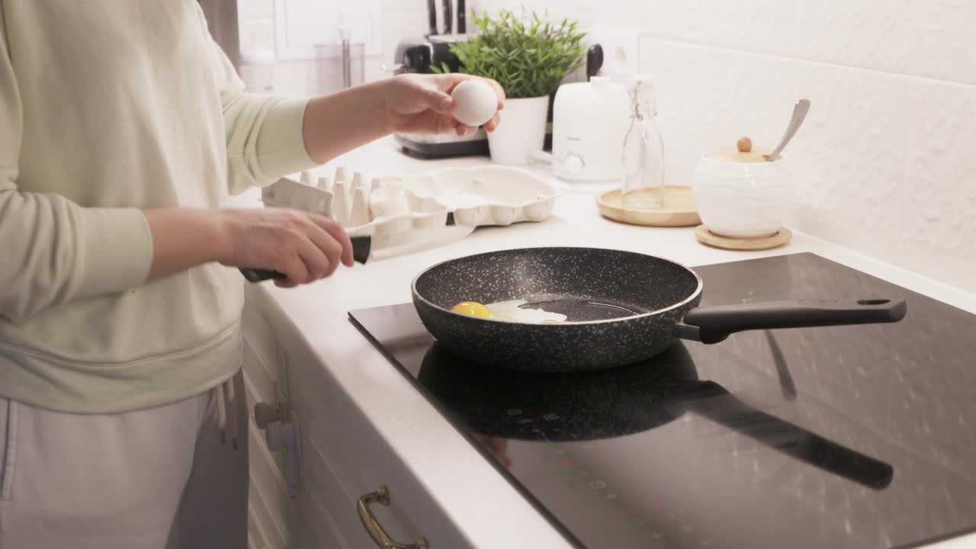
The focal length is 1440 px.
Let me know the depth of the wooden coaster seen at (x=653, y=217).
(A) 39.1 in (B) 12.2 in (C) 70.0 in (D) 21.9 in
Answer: (C) 70.0 in
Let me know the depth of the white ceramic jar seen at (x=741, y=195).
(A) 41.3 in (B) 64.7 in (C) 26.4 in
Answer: (B) 64.7 in
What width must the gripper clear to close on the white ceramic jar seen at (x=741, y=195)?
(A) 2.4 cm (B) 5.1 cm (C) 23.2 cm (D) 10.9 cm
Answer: (D) 10.9 cm
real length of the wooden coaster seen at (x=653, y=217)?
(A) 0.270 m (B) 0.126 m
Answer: (B) 0.126 m
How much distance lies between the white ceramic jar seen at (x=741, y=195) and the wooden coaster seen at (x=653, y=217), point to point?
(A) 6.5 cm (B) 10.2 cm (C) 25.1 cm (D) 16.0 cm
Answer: (D) 16.0 cm
